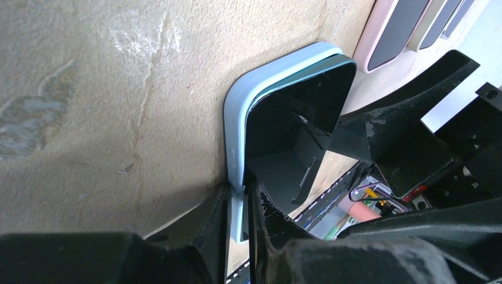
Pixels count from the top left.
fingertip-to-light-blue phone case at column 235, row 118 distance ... 5.6 cm
